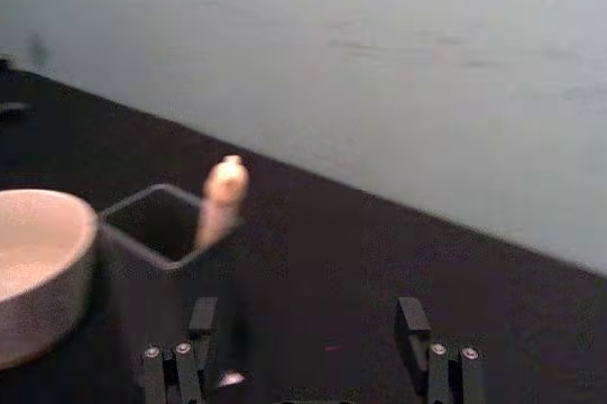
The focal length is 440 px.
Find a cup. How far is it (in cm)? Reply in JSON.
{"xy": [48, 297], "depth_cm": 27.6}
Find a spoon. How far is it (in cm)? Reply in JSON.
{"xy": [223, 196], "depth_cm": 21.2}
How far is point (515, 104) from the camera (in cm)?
39.4
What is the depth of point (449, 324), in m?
0.343
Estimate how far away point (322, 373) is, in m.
0.307
